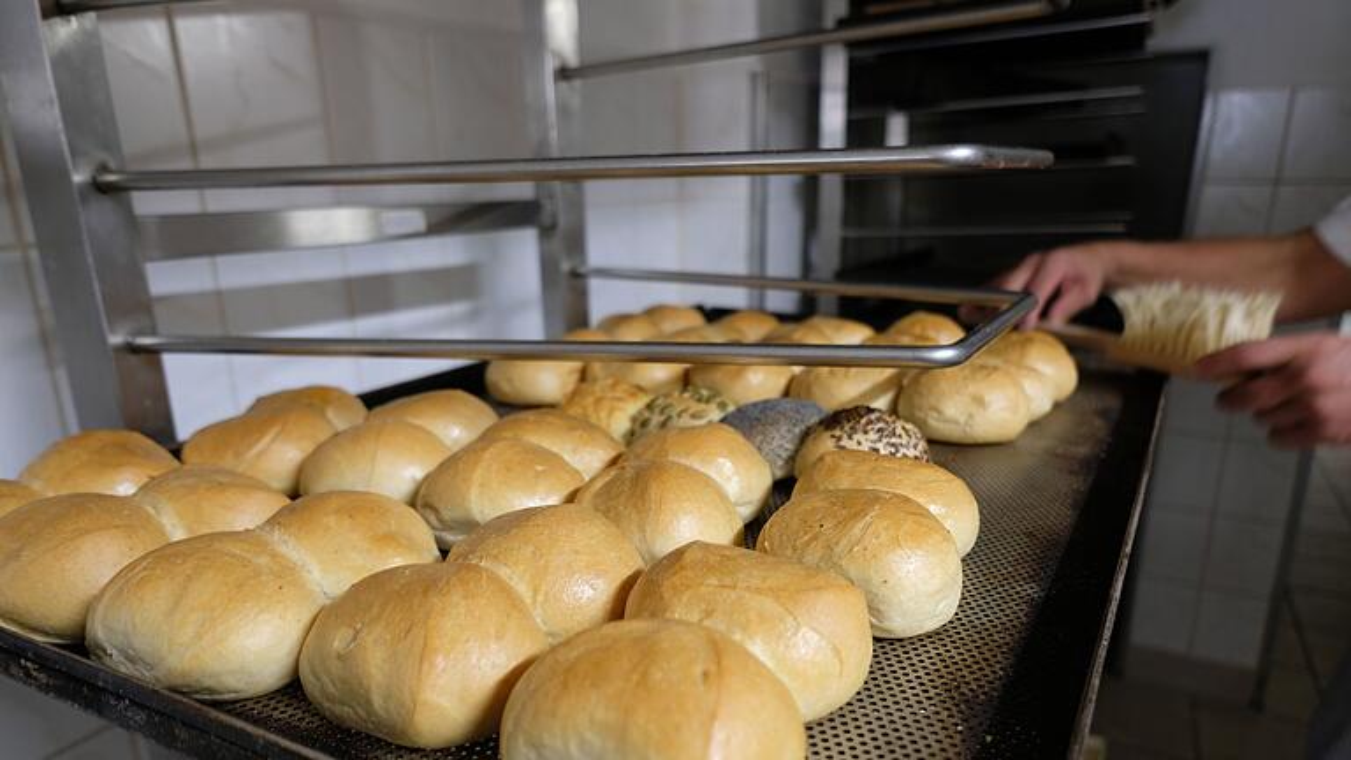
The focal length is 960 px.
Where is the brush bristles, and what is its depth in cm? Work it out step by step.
Pixel: (1191, 321)
Endpoints: (1126, 324), (1274, 315)
Size in pixels = sqrt((1274 - 1126)^2 + (324 - 315)^2) = 148 px
Physical size: about 11.3 cm
Depth = focal length * physical size / size in pixels = 960 * 11.3 / 148 = 73.3 cm
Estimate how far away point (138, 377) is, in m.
0.611
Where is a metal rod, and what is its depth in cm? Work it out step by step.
Pixel: (593, 166)
Endpoints: (94, 180), (1051, 159)
Size in pixels = sqrt((1051 - 94)^2 + (180 - 159)^2) = 957 px
Physical size: about 45.7 cm
Depth = focal length * physical size / size in pixels = 960 * 45.7 / 957 = 45.8 cm
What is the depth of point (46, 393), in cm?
62.5
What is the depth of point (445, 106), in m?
0.874
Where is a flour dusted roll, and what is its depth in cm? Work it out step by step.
Pixel: (428, 669)
Endpoints: (301, 679), (540, 630)
Size in pixels = sqrt((540 - 301)^2 + (679 - 630)^2) = 244 px
Physical size: about 9.6 cm
Depth = focal length * physical size / size in pixels = 960 * 9.6 / 244 = 37.8 cm
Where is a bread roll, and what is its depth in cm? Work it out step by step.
Pixel: (767, 616)
Endpoints: (653, 565), (868, 662)
Size in pixels = sqrt((868 - 653)^2 + (662 - 565)^2) = 236 px
Physical size: about 9.6 cm
Depth = focal length * physical size / size in pixels = 960 * 9.6 / 236 = 39.1 cm
